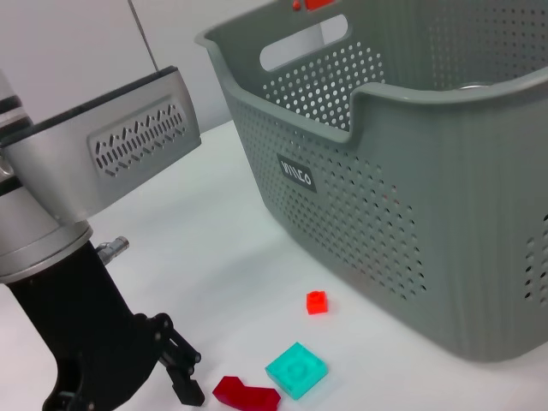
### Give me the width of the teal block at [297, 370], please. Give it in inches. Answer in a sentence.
The estimated width of the teal block at [297, 370] is 1.2 in.

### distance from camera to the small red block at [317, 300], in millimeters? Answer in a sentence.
The small red block at [317, 300] lies at roughly 413 mm from the camera.

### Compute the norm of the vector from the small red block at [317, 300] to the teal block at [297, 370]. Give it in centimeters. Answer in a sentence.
The small red block at [317, 300] and the teal block at [297, 370] sit about 6.6 cm from each other.

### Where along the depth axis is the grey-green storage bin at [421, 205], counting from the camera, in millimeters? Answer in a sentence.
In camera coordinates, the grey-green storage bin at [421, 205] has a depth of 279 mm.

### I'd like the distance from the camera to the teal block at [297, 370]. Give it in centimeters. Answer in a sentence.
The camera is separated from the teal block at [297, 370] by 36.4 cm.

